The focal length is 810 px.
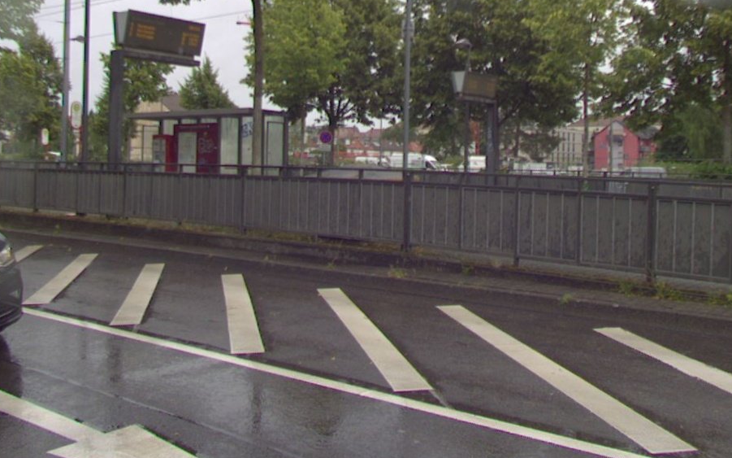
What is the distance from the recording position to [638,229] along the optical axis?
7.72 m

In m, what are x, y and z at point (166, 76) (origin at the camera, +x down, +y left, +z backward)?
(-5.93, 8.02, -32.09)

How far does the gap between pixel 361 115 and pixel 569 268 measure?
1324 inches

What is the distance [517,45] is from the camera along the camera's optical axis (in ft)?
107

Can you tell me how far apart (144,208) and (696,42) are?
884 inches

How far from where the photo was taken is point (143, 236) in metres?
12.5

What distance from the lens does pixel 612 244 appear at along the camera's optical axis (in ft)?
25.9

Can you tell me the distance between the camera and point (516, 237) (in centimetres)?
860

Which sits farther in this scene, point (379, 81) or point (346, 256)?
point (379, 81)

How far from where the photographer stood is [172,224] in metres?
12.3

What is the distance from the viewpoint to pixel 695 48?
28047mm

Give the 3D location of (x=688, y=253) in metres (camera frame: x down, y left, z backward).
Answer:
(0.20, -2.92, -7.46)

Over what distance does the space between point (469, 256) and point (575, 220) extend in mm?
1407

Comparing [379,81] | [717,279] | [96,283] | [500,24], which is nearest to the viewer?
[717,279]

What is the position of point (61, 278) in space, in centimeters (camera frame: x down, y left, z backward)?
(58, 367, -983)

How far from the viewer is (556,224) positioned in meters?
8.26

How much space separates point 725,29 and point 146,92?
21446mm

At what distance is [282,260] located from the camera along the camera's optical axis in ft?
34.1

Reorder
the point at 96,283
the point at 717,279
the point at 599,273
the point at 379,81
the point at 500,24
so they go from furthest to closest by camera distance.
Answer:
the point at 379,81 → the point at 500,24 → the point at 96,283 → the point at 599,273 → the point at 717,279

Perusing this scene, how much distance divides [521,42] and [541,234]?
25.1m

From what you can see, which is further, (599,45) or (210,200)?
(599,45)

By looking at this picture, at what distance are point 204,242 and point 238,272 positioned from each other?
1.52m

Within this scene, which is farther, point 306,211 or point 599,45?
point 599,45
